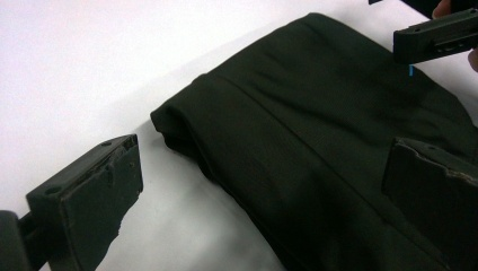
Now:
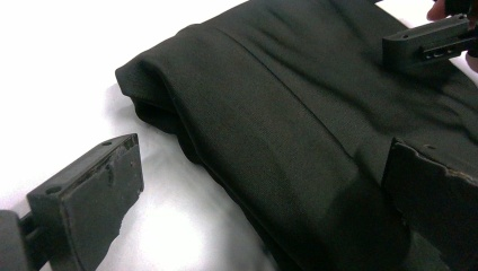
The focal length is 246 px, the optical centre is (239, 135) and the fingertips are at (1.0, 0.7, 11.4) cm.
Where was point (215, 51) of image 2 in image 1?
[221, 95]
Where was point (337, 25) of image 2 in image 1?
[326, 57]
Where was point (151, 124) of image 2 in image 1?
[177, 151]
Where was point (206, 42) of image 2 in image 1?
[214, 88]
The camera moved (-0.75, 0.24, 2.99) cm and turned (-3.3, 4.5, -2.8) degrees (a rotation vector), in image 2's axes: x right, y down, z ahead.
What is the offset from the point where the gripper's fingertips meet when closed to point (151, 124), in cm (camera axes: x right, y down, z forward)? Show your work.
Match in image 1: (177, 151)
Lens distortion: small
With the camera's turn undone = (177, 151) rotated by (3.3, -4.5, 2.8) degrees = (156, 133)
Shift in y = 133 - 124 = 9 px, too small to triangulate
Estimated depth ≈ 10.1 cm
Right of the camera = (x - centre x) × depth / focal length = (151 - 239) × 10.1 / 246 = -3.6 cm
Down from the camera = (y - centre y) × depth / focal length = (124 - 135) × 10.1 / 246 = -0.5 cm
From the fingertips = (right, down, depth) - fingertips = (-3.6, -0.5, 10.1) - (1.0, 0.7, 11.4) = (-4.6, -1.2, -1.3) cm
Is that point where the fingertips would close? maybe
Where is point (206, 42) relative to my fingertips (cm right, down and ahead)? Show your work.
Match in image 1: (214, 88)
Lens distortion: small
With the camera's turn undone = (214, 88) rotated by (3.3, -4.5, 2.8) degrees = (197, 71)
Shift in y = 71 - 42 = 29 px
Pixels from centre = 71 - 135 = -64 px
Depth = (focal length × move down - pixels from centre × move ahead) / shift = (246 × 0.24 - (-64) × 2.99) / 29 = (59.04 - (-191.36)) / 29 = 250.4 / 29 = 8.6 cm
Right of the camera = (x - centre x) × depth / focal length = (206 - 239) × 8.6 / 246 = -1.2 cm
Down from the camera = (y - centre y) × depth / focal length = (42 - 135) × 8.6 / 246 = -3.3 cm
From the fingertips = (right, down, depth) - fingertips = (-1.2, -3.3, 8.6) - (1.0, 0.7, 11.4) = (-2.2, -4.0, -2.8) cm
Is that point where the fingertips would close? no
